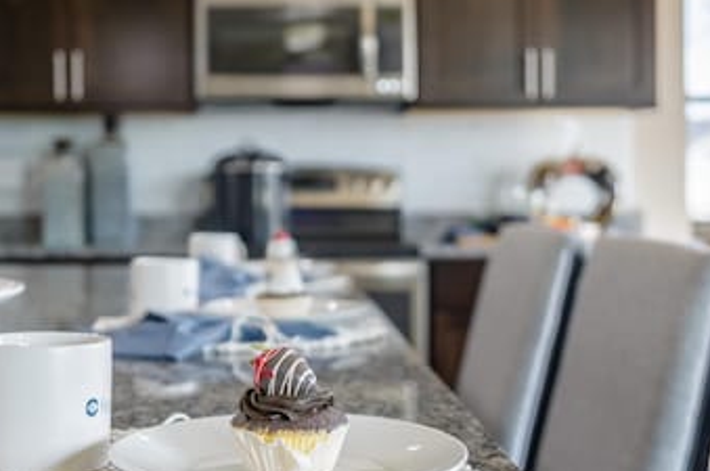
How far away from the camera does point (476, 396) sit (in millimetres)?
1937

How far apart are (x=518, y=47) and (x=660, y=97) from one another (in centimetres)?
73

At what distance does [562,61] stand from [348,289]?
7.71 ft

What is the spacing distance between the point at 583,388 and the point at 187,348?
0.45 meters

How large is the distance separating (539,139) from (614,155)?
11.6 inches

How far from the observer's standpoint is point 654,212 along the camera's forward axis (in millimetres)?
4724

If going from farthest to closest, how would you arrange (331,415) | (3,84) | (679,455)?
(3,84) → (679,455) → (331,415)

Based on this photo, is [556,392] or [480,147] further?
[480,147]

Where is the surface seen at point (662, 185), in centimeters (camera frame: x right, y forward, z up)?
(114, 473, 19)

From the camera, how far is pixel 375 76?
4206 mm

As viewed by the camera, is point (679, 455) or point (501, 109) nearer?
point (679, 455)

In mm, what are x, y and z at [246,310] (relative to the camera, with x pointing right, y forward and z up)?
(-147, 1693, -102)

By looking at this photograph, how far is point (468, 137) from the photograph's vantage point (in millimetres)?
4616

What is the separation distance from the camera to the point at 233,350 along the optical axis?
1.47m

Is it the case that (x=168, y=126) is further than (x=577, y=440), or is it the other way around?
(x=168, y=126)

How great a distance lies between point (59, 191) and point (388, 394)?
319 centimetres

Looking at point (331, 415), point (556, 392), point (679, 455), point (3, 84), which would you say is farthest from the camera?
point (3, 84)

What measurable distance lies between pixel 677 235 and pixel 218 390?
12.3ft

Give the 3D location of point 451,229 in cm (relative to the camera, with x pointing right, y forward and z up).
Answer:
(34, 443, 2)

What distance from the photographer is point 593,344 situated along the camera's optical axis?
1.47m

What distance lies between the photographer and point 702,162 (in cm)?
713

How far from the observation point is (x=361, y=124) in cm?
458

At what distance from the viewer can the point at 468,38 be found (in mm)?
4274
